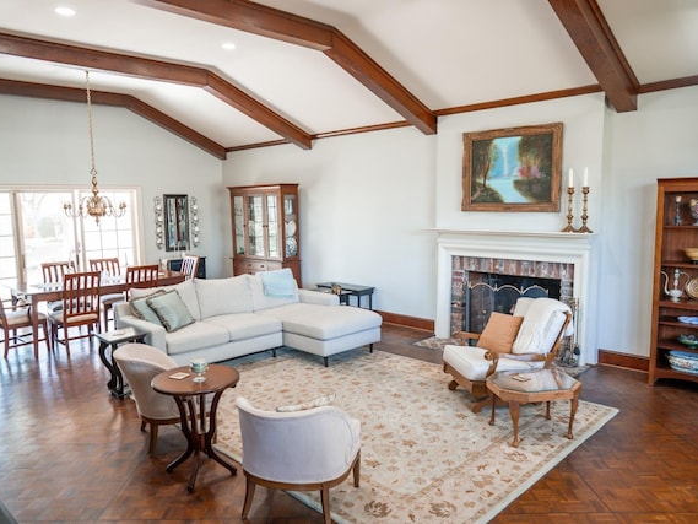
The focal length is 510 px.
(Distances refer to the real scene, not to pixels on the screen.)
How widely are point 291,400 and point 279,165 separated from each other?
17.8 ft

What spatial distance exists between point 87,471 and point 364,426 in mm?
2046

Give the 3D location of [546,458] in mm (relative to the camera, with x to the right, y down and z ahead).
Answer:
(1397, 1389, 3648)

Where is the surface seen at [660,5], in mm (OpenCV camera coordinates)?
(2455, -2021, 4076)

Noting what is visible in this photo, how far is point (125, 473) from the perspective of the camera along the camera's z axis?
350cm

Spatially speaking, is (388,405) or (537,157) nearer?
(388,405)

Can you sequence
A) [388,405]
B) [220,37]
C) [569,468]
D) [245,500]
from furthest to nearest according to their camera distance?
[220,37] → [388,405] → [569,468] → [245,500]

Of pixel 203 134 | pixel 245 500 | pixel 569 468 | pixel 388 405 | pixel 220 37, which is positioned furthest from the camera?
pixel 203 134

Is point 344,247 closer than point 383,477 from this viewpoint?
No

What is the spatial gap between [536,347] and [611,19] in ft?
9.33

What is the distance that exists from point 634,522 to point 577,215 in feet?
11.1

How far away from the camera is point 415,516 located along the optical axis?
9.82 ft

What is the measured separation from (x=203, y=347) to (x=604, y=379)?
4.13 meters

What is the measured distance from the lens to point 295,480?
2834 mm

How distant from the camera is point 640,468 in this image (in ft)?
11.6

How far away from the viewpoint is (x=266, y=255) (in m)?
9.00

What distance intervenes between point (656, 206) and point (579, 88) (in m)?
1.44

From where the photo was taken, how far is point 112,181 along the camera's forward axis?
8775 mm

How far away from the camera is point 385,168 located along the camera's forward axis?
7437mm

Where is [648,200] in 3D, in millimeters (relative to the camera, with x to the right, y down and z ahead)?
(3077, -631, 5315)

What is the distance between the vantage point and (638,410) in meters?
4.48

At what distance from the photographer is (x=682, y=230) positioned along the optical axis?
5154mm

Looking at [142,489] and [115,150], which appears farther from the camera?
[115,150]
